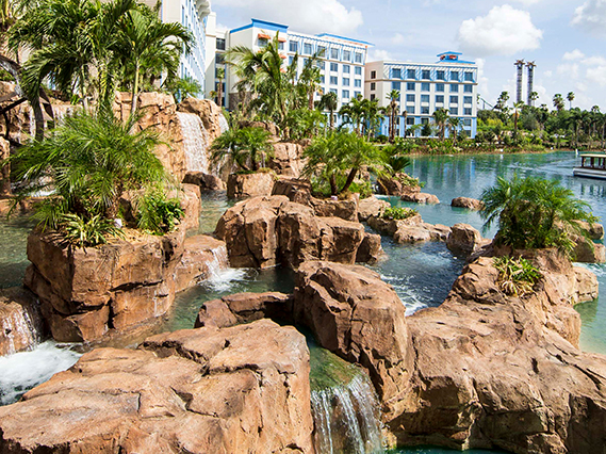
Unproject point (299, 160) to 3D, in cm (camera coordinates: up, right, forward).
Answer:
(372, -16, 2750)

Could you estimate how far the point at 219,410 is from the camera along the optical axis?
4.78m

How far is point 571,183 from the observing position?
42652 mm

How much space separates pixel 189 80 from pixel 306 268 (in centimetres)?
3236

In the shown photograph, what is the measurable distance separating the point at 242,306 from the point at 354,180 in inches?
509

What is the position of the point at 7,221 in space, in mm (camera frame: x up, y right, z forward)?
(209, -8077, 14179)

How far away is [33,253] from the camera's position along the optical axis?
8431 millimetres

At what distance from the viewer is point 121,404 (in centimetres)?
482

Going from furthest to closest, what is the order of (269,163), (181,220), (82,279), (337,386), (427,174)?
(427,174)
(269,163)
(181,220)
(82,279)
(337,386)

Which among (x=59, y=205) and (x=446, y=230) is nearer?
(x=59, y=205)

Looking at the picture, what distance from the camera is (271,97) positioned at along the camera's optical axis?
110 feet

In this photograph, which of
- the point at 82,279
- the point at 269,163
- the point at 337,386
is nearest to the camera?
the point at 337,386

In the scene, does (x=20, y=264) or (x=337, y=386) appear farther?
(x=20, y=264)

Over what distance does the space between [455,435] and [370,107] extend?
148 ft

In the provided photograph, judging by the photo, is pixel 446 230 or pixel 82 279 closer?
pixel 82 279

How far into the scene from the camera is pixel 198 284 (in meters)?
11.6

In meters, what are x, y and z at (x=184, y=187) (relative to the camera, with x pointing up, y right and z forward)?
(1.47, -4.19, 18.03)

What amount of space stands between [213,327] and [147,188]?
3274 millimetres

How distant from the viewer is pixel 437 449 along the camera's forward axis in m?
7.32

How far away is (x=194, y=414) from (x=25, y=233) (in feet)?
34.9

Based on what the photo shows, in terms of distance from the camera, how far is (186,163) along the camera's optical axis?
86.5 ft

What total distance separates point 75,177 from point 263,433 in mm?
5238

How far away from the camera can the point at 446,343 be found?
7.73 meters
